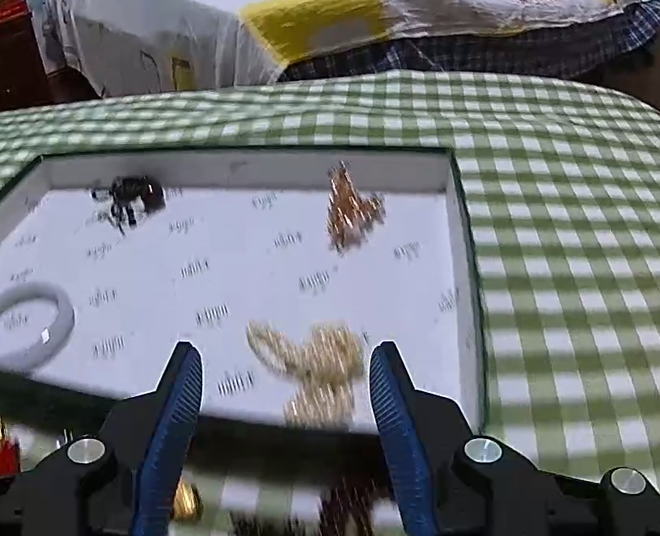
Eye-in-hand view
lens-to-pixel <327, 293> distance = 0.272 m
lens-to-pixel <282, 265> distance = 0.292 m
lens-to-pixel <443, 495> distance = 0.073 m
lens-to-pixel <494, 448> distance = 0.081 m
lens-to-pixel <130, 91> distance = 1.086 m
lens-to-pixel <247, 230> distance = 0.320 m
